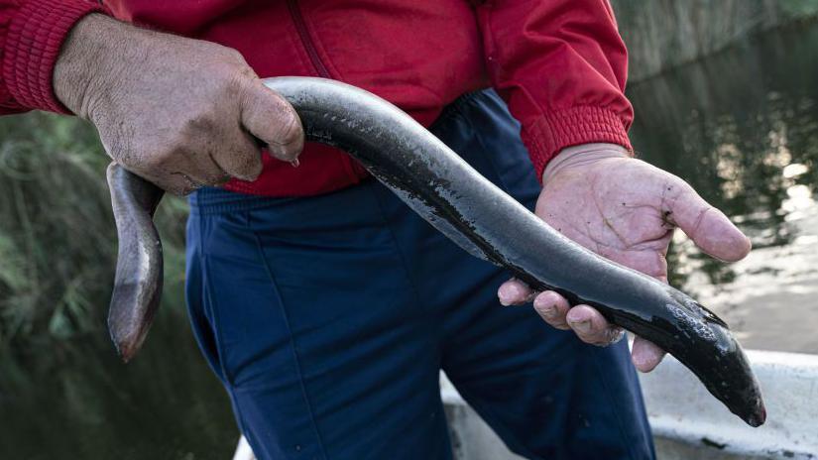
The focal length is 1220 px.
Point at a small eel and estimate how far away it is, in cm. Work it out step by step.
Position in the image: (465, 226)
Edges: (113, 167), (738, 345)
Size in the image = sqrt((738 - 113)**2 + (345 - 167)**2) = 650 px
Actual size ~ 51.4 cm
Depth = focal length * actual size / size in the image = 1220 * 51.4 / 650 = 96.5 cm
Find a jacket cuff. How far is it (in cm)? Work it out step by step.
Position in the image: (571, 132)
Edges: (525, 142), (622, 122)
Size in the image = sqrt((622 - 525)**2 + (142 - 122)**2) = 99 px
Actual size ~ 8.5 cm
Depth = focal length * actual size / size in the image = 1220 * 8.5 / 99 = 104.7 cm
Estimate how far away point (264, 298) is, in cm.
109.7
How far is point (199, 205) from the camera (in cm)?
113.8
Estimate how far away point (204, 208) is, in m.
1.131
